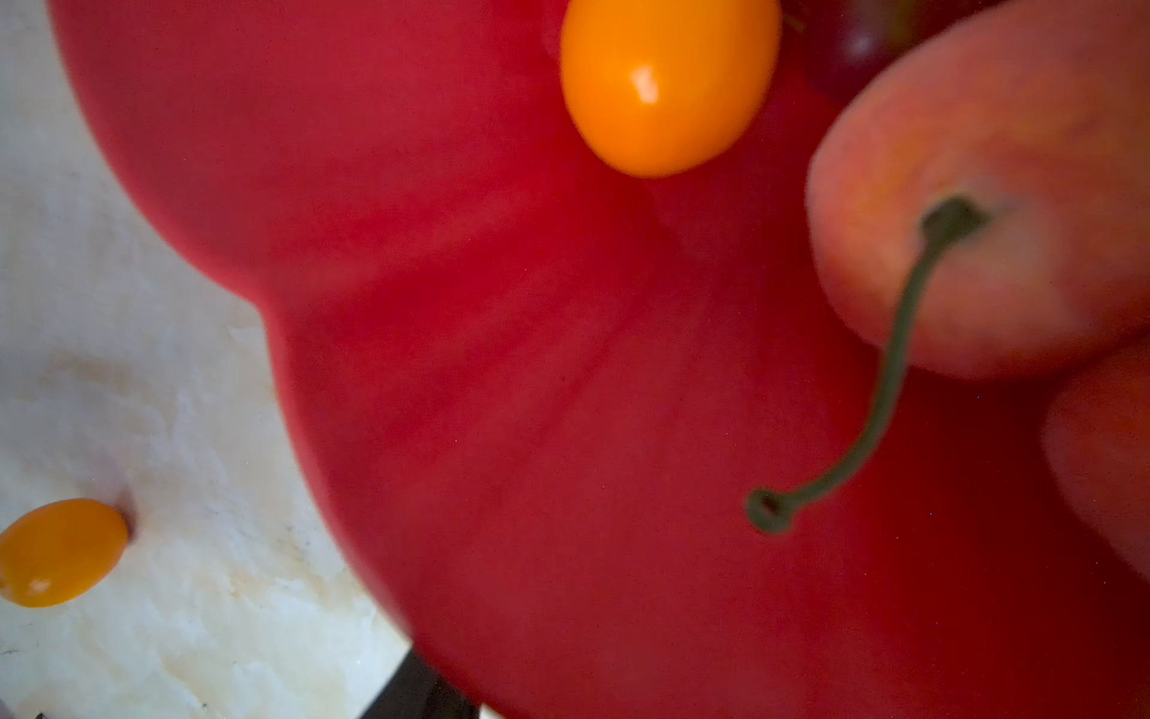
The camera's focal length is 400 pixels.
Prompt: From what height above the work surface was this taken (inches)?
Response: The camera is at 3.6 inches.

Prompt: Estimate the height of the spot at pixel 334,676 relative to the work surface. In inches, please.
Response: Its height is 0.0 inches.

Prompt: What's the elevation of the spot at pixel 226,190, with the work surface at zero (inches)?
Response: It's 1.7 inches up.

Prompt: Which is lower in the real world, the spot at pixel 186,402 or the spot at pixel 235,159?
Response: The spot at pixel 186,402 is lower.

